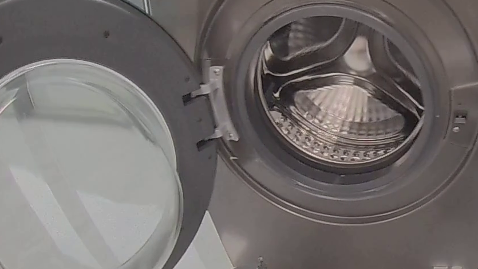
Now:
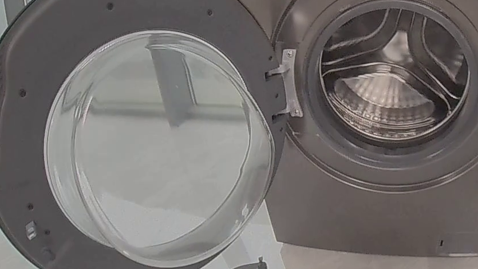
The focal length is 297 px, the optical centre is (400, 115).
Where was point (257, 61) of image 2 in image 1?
[172, 83]
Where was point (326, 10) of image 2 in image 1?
[251, 20]
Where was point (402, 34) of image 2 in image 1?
[363, 41]
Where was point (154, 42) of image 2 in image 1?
[53, 71]
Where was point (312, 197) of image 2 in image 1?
[261, 225]
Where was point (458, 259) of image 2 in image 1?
out of view
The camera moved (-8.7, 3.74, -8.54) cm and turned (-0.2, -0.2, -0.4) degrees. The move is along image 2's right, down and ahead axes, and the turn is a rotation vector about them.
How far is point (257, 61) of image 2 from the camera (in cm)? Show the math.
In image 1: (172, 83)
Lens distortion: too large to triangulate
Estimated depth ≈ 42.9 cm
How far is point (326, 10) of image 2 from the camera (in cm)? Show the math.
In image 1: (251, 20)
Lens distortion: too large to triangulate
Estimated depth ≈ 47.2 cm
